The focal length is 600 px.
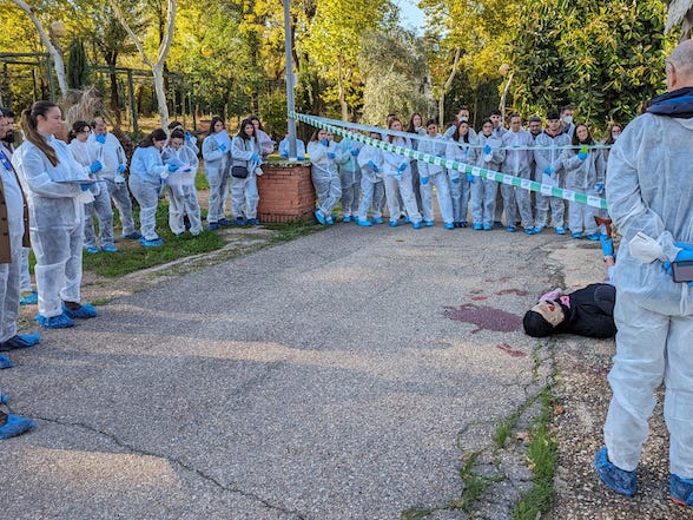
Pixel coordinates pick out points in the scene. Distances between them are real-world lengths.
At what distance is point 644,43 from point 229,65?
16.6m

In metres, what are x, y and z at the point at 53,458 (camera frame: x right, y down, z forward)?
(-1.59, 1.07, 3.30)

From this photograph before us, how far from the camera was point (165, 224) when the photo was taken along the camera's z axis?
1040 cm

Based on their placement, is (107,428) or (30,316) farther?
(30,316)

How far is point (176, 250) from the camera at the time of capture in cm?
842

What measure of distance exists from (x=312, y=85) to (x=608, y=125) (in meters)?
15.8

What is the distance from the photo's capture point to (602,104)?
13.9m

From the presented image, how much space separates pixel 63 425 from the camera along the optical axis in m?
3.66

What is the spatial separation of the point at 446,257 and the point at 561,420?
14.4 feet

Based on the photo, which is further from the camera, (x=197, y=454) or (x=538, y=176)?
(x=538, y=176)

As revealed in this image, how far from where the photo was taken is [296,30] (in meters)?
26.4

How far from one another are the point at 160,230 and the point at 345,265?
157 inches

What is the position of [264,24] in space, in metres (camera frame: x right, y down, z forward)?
(-3.75, -10.84, 27.62)

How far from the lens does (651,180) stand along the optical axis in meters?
2.57

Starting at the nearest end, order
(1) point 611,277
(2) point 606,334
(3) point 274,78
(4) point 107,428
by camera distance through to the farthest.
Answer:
1. (1) point 611,277
2. (4) point 107,428
3. (2) point 606,334
4. (3) point 274,78

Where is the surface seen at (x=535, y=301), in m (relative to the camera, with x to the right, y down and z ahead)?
(1.87, 0.41, 5.85)

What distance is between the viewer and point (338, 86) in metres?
25.6

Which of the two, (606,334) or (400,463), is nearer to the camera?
(400,463)

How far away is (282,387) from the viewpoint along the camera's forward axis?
13.3 ft

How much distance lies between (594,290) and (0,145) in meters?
4.86

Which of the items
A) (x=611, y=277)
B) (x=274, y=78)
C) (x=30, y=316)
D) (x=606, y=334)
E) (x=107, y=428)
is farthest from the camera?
(x=274, y=78)

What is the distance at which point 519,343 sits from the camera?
187 inches

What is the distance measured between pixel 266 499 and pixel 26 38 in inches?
1162
